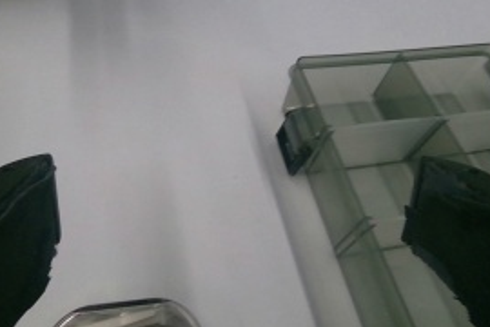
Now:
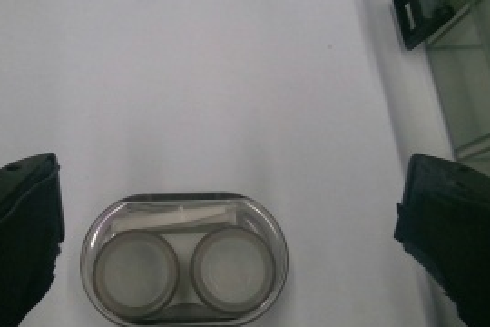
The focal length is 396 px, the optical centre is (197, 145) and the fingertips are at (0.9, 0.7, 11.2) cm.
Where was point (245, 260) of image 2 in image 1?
out of view
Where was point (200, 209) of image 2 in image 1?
[136, 314]
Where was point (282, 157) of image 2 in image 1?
[201, 266]
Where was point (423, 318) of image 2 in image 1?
out of view
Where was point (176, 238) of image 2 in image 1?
out of view
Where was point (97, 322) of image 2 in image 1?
out of view
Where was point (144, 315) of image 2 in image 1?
out of view
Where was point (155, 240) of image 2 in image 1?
out of view
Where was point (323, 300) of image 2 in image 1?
out of view
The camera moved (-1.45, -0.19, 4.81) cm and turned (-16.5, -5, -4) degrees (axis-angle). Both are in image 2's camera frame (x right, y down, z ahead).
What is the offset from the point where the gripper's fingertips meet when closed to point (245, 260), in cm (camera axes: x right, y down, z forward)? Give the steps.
In image 1: out of view, so can't triangulate
Depth by eye ≈ 12.5 cm
Right of the camera = (x - centre x) * depth / focal length = (245 - 197) * 12.5 / 396 = 1.5 cm
Down from the camera = (y - centre y) * depth / focal length = (260 - 145) * 12.5 / 396 = 3.6 cm
Offset = (right, down, depth) - fingertips = (1.5, 3.6, 12.5) - (0.9, 0.7, 11.2) = (0.6, 2.9, 1.3) cm
Between the fingers? no
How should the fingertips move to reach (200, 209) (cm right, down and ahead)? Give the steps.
In image 1: (136, 314)
Lens distortion: small
With the camera's turn undone = (136, 314) rotated by (16.5, 5, 4) degrees = (167, 187)
Parallax in x = 167 - 200 = -33 px
Pixels from centre = 167 - 197 = -30 px
Depth = (focal length * move right - pixels from centre * move ahead) / parallax = (396 * (-1.45) - (-30) * 4.81) / (-33) = (-574.2 - (-144.3)) / (-33) = -429.9 / (-33) = 13.0 cm
Right of the camera = (x - centre x) * depth / focal length = (200 - 197) * 13.0 / 396 = 0.1 cm
Down from the camera = (y - centre y) * depth / focal length = (209 - 145) * 13.0 / 396 = 2.1 cm
Offset = (right, down, depth) - fingertips = (0.1, 2.1, 13.0) - (0.9, 0.7, 11.2) = (-0.8, 1.4, 1.8) cm
Between the fingers? no
